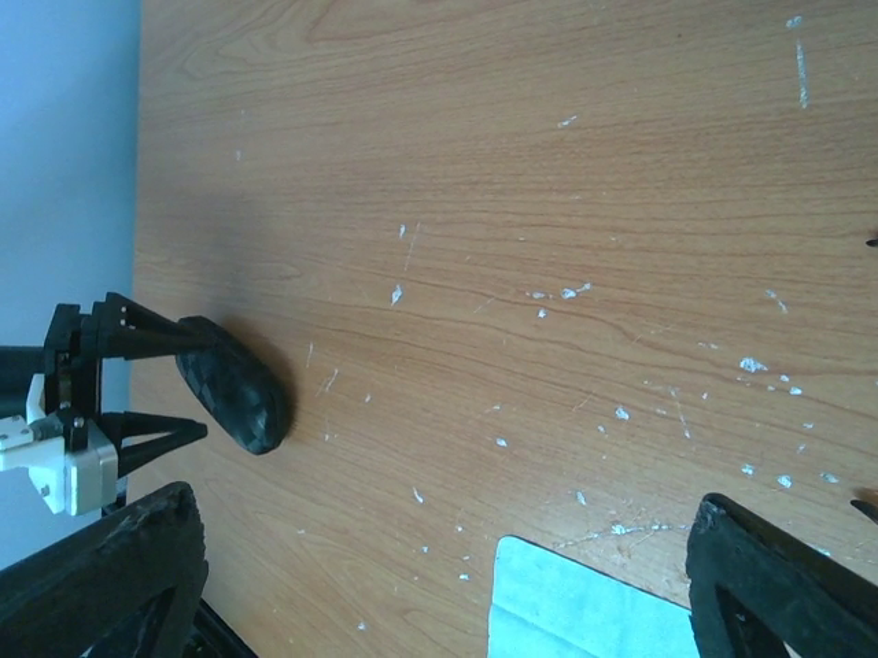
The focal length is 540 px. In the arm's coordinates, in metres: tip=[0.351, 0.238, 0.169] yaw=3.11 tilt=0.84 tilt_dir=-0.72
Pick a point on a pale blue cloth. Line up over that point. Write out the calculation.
Pale blue cloth: pixel (556, 606)
Where the gripper would land: (707, 408)
Error right in the image ≈ -0.070 m
Error up in the image ≈ -0.103 m
Image right, in the arm's axes = (cos(yaw), sin(yaw)) = (cos(3.11), sin(3.11)) = (-1.000, 0.032)
Image up, in the arm's axes = (-sin(yaw), cos(yaw)) = (-0.032, -1.000)
Move = error right · image right + error up · image up = -0.070 · (-1.000, 0.032) + (-0.103) · (-0.032, -1.000) = (0.073, 0.101) m
Goal = tip + move = (0.351, 0.238) + (0.073, 0.101) = (0.424, 0.339) m
Length of the move = √(0.073² + 0.101²) = 0.125 m
Lined up to begin with (within 0.02 m)? 0.125 ≥ 0.02, so no
